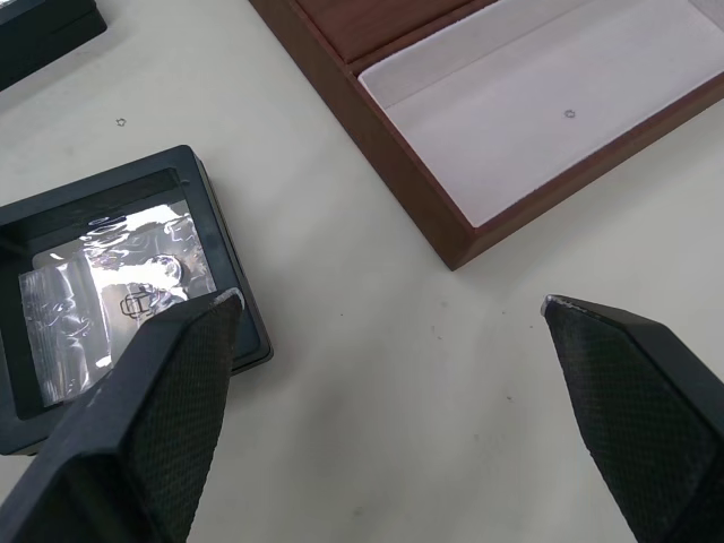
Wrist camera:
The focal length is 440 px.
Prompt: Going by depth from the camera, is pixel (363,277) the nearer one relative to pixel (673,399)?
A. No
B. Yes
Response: A.

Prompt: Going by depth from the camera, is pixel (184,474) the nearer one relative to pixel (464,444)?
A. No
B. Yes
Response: B.

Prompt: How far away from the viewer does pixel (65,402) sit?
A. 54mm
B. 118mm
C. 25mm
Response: B.

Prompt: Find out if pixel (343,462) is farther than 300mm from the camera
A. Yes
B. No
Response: B.

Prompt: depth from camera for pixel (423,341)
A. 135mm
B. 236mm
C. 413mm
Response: A.

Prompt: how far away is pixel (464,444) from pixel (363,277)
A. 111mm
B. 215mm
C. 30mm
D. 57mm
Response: D.

